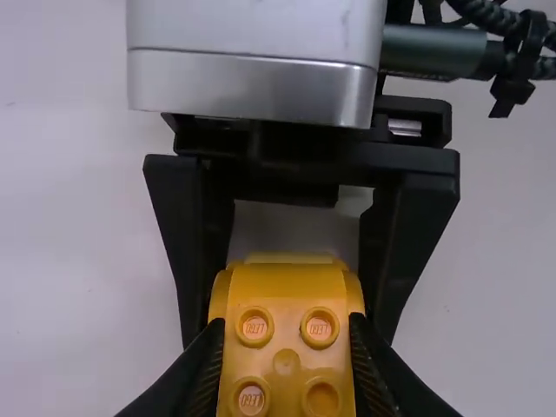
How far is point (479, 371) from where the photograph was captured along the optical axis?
0.456ft

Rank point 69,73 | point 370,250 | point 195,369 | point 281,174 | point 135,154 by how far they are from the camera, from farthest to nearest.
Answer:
point 69,73, point 135,154, point 370,250, point 281,174, point 195,369

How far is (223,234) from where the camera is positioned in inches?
6.09

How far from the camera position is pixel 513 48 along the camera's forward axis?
2.49 inches

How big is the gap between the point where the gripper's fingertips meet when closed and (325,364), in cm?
1.6

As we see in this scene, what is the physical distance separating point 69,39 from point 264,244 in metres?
0.251

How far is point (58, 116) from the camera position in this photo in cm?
22.2

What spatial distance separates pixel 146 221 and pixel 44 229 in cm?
5.2

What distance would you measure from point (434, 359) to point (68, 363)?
5.98 inches

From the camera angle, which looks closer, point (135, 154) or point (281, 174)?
point (281, 174)

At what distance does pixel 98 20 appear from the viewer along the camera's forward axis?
0.959 ft

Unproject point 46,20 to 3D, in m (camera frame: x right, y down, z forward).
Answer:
(-0.206, -0.165, 0.290)

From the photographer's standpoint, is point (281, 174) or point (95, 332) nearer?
point (281, 174)

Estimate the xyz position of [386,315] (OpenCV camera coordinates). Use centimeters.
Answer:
(3.5, 3.6, 11.8)

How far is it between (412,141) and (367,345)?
0.252ft

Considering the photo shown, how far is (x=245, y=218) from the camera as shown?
17.9 centimetres

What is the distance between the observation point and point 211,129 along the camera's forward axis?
122 millimetres

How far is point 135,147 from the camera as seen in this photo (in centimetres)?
20.7

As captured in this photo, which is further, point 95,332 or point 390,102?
point 95,332

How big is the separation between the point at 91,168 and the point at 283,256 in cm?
14.3

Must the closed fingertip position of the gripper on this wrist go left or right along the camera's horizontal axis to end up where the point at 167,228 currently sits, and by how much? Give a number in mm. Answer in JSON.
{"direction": "left", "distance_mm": 41}

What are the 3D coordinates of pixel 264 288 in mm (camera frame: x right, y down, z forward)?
(-6, 21, 93)

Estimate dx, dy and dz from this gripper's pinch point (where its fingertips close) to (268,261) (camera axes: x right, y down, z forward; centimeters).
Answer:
(-0.6, -1.7, 2.0)

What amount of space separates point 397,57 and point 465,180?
16.1 cm

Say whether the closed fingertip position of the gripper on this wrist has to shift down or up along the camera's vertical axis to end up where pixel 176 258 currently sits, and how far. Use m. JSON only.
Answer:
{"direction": "up", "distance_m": 0.018}

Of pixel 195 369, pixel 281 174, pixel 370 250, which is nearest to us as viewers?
pixel 195 369

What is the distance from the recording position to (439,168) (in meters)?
0.109
